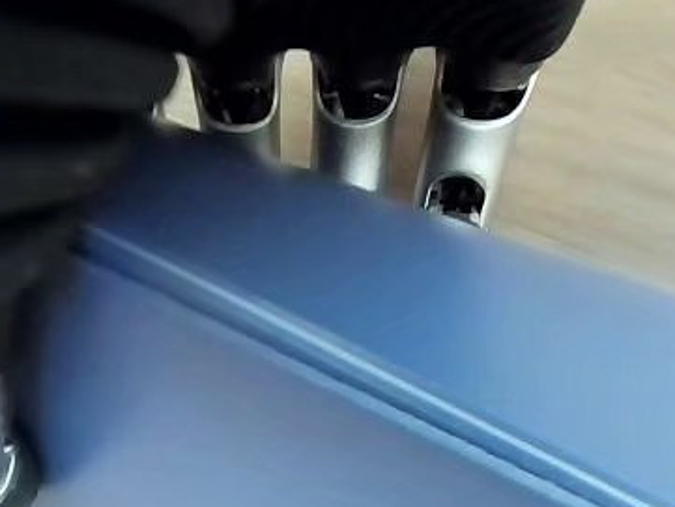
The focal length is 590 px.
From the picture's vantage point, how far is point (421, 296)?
78 millimetres

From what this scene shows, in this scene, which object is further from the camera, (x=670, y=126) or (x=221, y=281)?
(x=670, y=126)

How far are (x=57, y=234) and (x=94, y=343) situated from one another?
0.057 feet

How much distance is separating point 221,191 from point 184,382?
2.8 centimetres

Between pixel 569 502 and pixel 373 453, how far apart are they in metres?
0.021

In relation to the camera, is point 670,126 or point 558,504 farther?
point 670,126

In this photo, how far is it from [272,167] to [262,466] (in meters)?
0.044

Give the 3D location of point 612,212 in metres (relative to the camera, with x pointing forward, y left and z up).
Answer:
(0.162, -0.065, 0.009)

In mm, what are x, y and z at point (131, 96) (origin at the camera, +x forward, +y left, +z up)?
(61, 21, 16)

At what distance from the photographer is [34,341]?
0.253ft

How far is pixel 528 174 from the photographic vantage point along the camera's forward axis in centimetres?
16.5

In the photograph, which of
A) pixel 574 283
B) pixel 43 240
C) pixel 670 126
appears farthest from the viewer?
pixel 670 126

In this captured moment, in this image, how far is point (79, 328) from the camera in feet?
0.248

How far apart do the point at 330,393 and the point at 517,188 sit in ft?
0.366

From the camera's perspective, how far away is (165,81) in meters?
0.066

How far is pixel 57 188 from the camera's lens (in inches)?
2.37

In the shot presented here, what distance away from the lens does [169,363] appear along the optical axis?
73 millimetres

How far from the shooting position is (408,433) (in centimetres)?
6.7

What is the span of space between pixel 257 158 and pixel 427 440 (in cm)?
4.9

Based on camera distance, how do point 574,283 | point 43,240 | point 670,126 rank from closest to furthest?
point 43,240 < point 574,283 < point 670,126

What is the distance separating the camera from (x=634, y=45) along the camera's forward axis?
0.151m

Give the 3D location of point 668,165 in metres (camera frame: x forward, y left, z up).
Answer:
(0.156, -0.073, 0.018)

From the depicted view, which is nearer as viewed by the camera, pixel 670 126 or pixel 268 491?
pixel 268 491
